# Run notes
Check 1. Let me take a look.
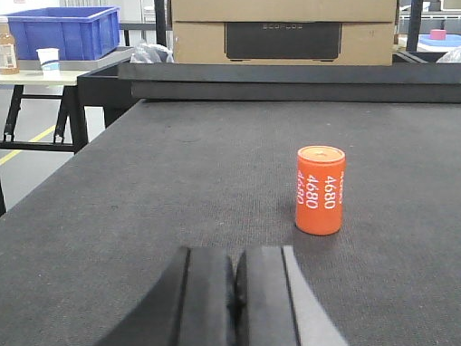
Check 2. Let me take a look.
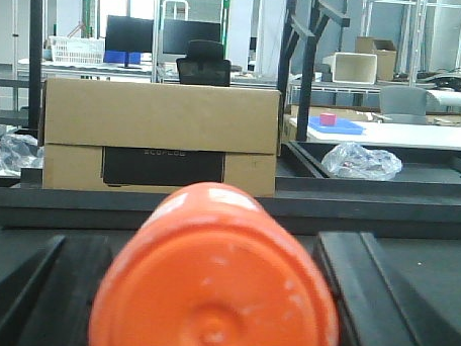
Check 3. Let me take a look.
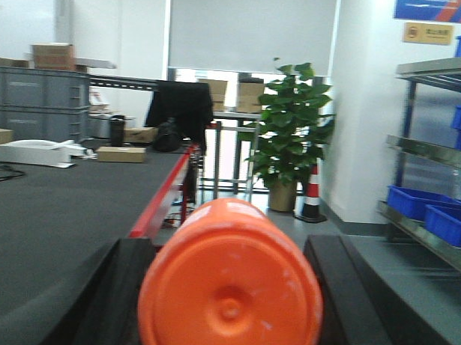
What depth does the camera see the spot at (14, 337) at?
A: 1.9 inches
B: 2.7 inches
B
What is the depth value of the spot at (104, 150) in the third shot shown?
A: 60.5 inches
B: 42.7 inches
A
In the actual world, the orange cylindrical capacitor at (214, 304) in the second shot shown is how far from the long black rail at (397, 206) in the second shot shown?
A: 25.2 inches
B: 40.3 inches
B
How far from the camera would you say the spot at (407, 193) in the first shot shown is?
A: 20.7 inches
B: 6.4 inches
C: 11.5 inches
A
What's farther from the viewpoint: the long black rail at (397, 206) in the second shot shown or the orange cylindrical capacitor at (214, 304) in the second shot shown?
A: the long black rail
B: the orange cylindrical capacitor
A
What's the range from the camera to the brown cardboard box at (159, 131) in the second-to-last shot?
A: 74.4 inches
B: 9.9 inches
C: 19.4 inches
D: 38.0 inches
D
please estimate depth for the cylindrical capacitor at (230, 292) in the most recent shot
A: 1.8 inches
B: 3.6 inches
B
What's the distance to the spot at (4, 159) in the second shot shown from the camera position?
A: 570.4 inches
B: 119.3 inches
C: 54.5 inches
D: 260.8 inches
C
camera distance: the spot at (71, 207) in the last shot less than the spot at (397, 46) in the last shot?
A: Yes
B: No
A
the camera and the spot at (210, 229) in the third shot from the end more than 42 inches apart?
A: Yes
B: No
B
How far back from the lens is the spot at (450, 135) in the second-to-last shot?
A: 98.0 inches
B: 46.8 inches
A
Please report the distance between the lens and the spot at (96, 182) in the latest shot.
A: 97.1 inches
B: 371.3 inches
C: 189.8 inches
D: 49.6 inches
D
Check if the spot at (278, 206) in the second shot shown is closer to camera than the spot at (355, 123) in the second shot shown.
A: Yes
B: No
A
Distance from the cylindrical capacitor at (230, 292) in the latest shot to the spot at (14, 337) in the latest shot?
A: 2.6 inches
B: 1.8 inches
B
